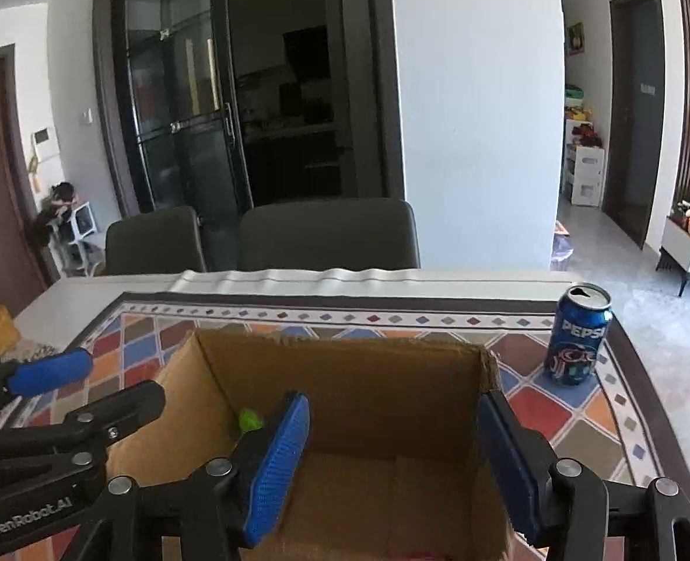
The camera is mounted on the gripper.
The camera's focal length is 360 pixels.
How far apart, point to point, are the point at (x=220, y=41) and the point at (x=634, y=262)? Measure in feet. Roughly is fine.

Somewhere around 9 feet.

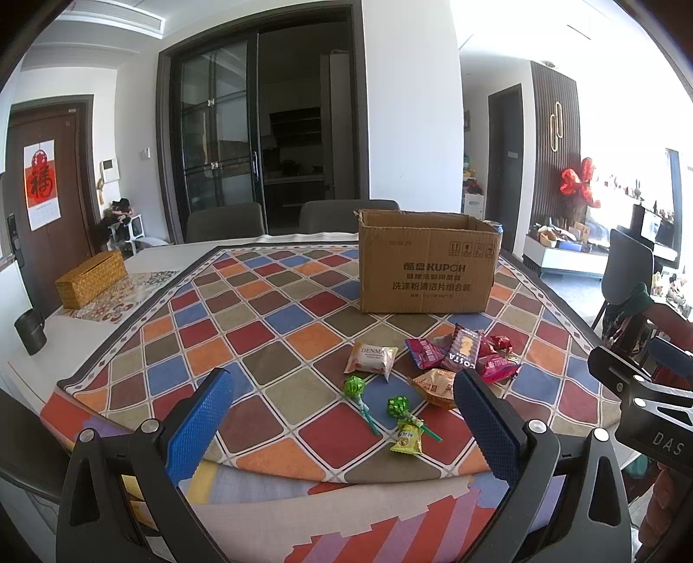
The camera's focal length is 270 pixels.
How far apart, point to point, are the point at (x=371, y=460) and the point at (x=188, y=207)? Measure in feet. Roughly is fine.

Somewhere around 7 feet.

